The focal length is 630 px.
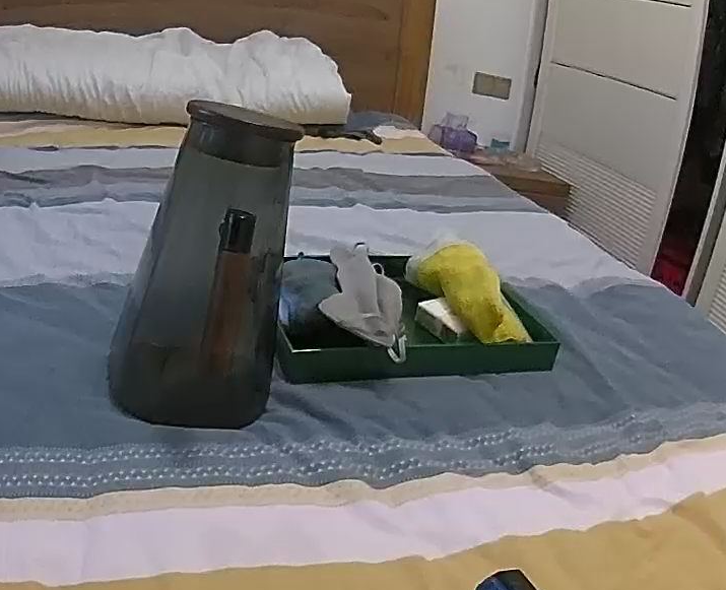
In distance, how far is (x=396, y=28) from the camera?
6.410ft

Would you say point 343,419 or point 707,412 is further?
point 707,412

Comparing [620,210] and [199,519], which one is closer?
[199,519]

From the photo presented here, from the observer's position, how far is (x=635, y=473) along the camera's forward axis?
1.763 ft

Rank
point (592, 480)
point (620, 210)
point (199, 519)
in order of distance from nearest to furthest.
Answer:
point (199, 519) < point (592, 480) < point (620, 210)

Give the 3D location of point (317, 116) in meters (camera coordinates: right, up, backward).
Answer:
(-0.099, 0.455, -1.552)

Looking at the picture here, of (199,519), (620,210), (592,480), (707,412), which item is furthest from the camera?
(620,210)

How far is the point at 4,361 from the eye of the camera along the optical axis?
1.655 feet

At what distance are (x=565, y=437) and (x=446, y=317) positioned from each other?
7.55 inches

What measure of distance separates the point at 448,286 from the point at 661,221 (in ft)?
4.42

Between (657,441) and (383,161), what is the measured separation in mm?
973

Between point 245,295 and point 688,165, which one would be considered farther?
point 688,165

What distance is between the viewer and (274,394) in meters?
0.54

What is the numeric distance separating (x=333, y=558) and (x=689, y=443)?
1.443ft

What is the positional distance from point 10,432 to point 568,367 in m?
0.58

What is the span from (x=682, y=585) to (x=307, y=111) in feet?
4.49

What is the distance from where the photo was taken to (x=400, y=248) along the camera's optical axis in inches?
36.35

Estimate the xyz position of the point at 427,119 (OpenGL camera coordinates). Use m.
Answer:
(0.252, 0.624, -2.177)

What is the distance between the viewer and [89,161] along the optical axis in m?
1.11

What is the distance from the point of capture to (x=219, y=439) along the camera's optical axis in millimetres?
470

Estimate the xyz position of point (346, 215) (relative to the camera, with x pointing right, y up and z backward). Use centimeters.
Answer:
(-2.4, 12.9, -102.1)

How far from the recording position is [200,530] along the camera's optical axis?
38.3 centimetres

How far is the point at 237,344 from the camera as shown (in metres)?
0.45
